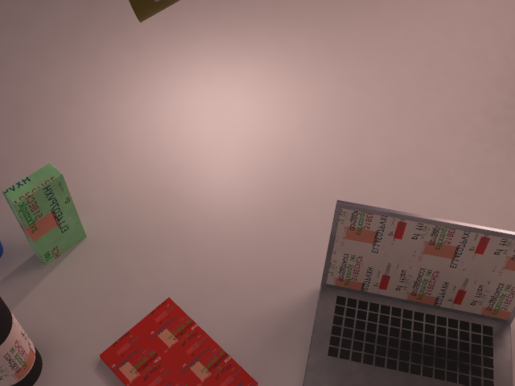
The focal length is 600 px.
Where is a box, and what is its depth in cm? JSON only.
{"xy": [46, 213], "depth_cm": 99.9}
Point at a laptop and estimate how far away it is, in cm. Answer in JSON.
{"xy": [413, 302], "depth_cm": 102.5}
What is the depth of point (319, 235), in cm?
112.7
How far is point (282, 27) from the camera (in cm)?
151.3
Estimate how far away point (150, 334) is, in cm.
98.9
